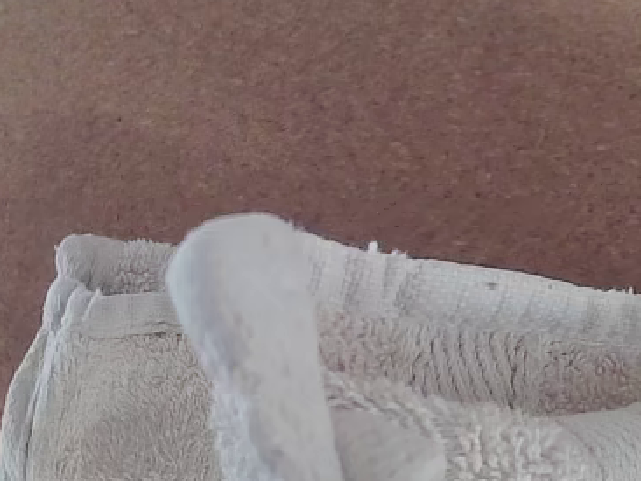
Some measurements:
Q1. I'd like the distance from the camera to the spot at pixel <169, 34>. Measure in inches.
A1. Close to 10.8 in.

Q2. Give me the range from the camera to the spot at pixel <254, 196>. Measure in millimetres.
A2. Depth: 259 mm.

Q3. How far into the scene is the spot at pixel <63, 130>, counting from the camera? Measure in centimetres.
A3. Maybe 28.4 cm.

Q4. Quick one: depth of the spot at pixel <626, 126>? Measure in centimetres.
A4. 22.6 cm from the camera.

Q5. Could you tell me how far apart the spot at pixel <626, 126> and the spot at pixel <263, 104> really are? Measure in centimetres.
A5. Roughly 9.7 cm.

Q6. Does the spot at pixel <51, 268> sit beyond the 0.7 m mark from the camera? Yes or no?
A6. No

